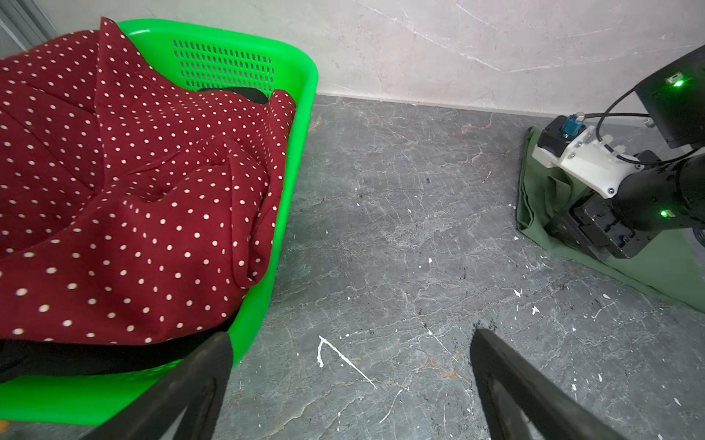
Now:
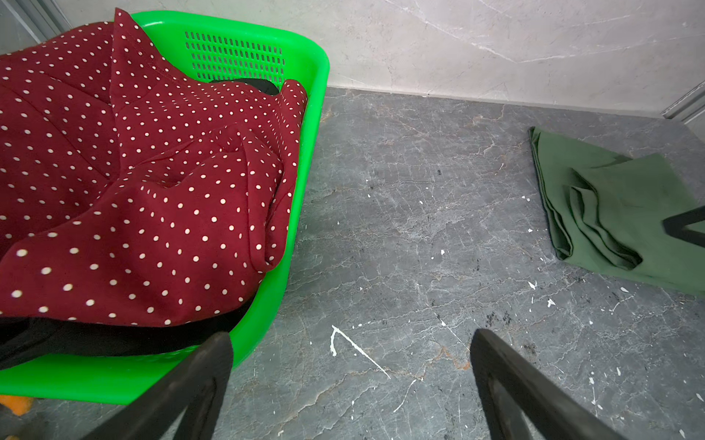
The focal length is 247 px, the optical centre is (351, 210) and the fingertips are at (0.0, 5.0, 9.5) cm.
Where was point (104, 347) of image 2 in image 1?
[81, 367]
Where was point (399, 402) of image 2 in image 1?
[385, 413]
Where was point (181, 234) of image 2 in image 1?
[163, 250]
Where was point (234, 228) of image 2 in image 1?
[218, 243]
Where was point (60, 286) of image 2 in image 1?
[35, 308]
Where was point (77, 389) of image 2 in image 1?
[52, 410]
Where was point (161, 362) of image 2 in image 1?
[140, 380]
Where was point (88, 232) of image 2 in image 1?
[67, 251]
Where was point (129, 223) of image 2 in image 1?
[110, 239]
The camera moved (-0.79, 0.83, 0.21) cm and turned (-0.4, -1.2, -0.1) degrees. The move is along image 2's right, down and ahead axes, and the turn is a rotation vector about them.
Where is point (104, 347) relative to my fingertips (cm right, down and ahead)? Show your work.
Same point in image 1: (81, 367)
Lens distortion: small, but non-square pixels can throw off triangulation
Estimated depth ≈ 14.4 cm
Right of the camera ≈ -14.5 cm
Down from the camera ≈ 7.5 cm
Offset = (right, down, depth) - fingertips = (-14.5, 7.5, 14.4) - (0.0, 5.0, 9.5) = (-14.5, 2.5, 4.9) cm
Would the fingertips close on that exact spot? no
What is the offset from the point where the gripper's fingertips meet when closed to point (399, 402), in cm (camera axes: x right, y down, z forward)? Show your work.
Same point in image 1: (385, 413)
Lens distortion: small
With the camera's turn undone = (385, 413) rotated by (0.4, 1.2, 0.1) degrees = (390, 411)
Shift in x = 390 - 399 = -9 px, too small to triangulate
Estimated depth ≈ 22.3 cm
Right of the camera ≈ 4.3 cm
Down from the camera ≈ 16.3 cm
Offset = (right, down, depth) - fingertips = (4.3, 16.3, 22.3) - (0.0, 5.0, 9.5) = (4.3, 11.3, 12.8) cm
Would the fingertips close on that exact spot? no
